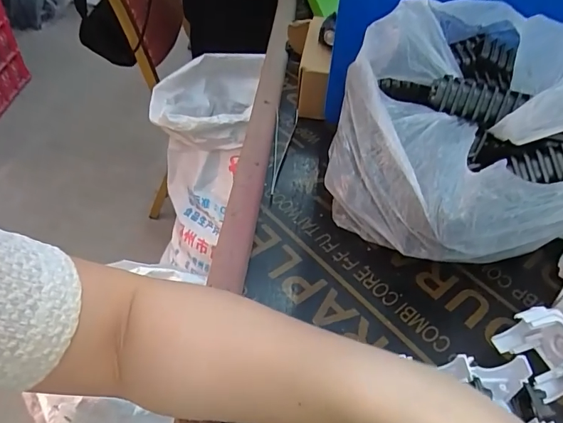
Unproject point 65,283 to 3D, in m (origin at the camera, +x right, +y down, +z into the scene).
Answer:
(-0.124, 0.041, 0.253)

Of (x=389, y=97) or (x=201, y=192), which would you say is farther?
(x=201, y=192)

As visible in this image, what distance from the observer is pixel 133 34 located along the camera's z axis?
37.42 inches

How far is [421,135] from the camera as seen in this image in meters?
0.334

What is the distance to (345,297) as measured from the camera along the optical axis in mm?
366

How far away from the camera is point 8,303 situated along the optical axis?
0.225 meters

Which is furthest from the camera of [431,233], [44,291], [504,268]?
[504,268]

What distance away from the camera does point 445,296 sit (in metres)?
0.369

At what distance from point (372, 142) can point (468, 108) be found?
84mm

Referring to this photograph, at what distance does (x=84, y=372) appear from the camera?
0.912 ft

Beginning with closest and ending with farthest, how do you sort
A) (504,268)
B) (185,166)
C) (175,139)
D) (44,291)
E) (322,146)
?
(44,291) → (504,268) → (322,146) → (175,139) → (185,166)

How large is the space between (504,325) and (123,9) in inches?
36.83

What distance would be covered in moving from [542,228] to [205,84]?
82.2cm

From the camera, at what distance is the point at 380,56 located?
36.6 cm

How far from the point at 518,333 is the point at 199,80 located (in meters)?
0.845

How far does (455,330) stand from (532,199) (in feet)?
0.446

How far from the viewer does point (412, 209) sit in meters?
0.320

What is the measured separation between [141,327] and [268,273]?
131 millimetres

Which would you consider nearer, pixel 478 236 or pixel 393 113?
pixel 478 236

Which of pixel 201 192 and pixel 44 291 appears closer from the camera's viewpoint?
pixel 44 291

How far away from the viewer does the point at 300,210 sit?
434 mm

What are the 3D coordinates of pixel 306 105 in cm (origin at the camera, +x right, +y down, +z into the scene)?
(3.1, -13.0, 52.4)

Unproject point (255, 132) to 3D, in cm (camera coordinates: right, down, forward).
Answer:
(-3.0, -9.3, 50.9)
